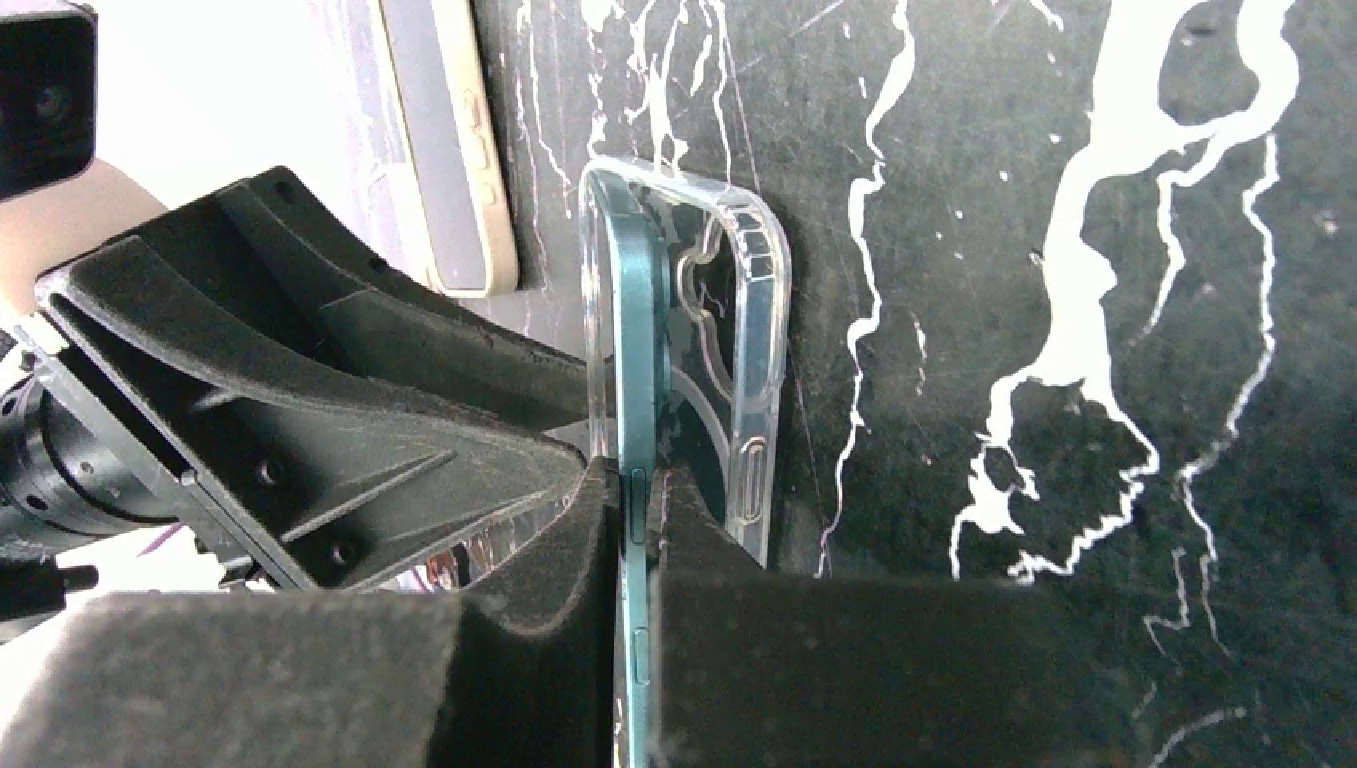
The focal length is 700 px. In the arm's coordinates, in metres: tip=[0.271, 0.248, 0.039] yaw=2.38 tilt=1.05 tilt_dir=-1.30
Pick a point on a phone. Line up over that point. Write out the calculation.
Phone: at (460, 116)
Spot straight below the gripper: (732, 443)
Gap right in the image ≈ -0.136 m
Gap up in the image ≈ 0.068 m
Image right, in the arm's axes = (cos(yaw), sin(yaw)) = (cos(2.38), sin(2.38)) = (-0.724, 0.690)
Image up, in the arm's axes = (-sin(yaw), cos(yaw)) = (-0.690, -0.724)
Move = gap right × image right + gap up × image up = -0.136 × (-0.724, 0.690) + 0.068 × (-0.690, -0.724) = (0.052, -0.143) m
New position = tip + move = (0.271, 0.248) + (0.052, -0.143) = (0.323, 0.105) m
Length of the move = √(0.052² + (-0.143)²) = 0.152 m
Already lined up (within 0.02 m)? 0.152 ≥ 0.02, so no
